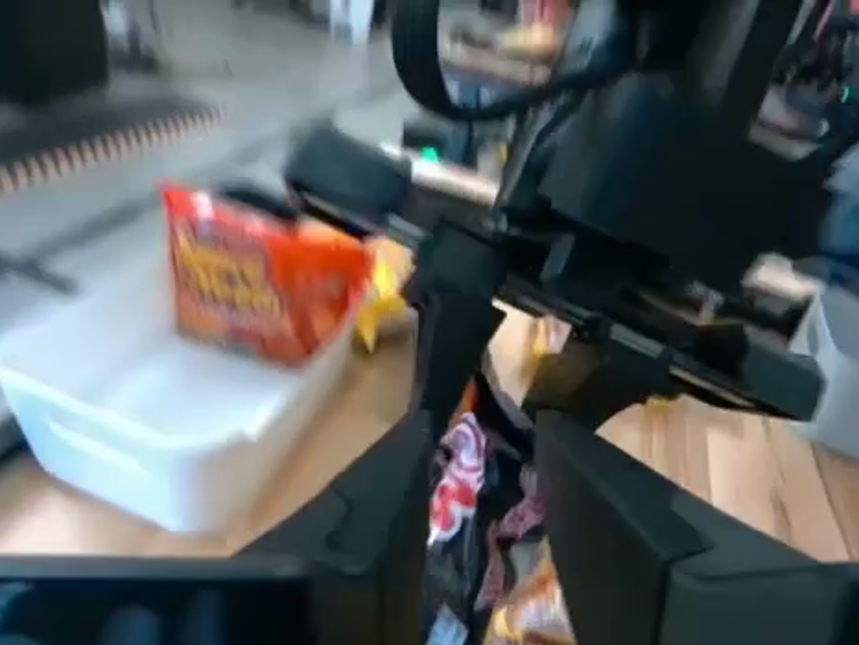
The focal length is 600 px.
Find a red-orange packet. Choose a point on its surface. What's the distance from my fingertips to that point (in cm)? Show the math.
Where the fingertips would meet: pixel (492, 441), depth ≈ 11.0 cm
Red-orange packet: pixel (268, 277), depth ≈ 39.2 cm
Forward = object depth - fingertip depth = 39.2 - 11.0 = 28.2 cm
Right of the fingertips ≈ -12.1 cm
Down from the fingertips ≈ -5.8 cm
Distance = sqrt(forward^2 + right^2 + down^2) = sqrt(28.2^2 + (-12.1)^2 + (-5.8)^2) = 31.2 cm
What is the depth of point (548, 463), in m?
0.10
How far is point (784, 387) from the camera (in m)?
0.18
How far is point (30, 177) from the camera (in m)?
2.39
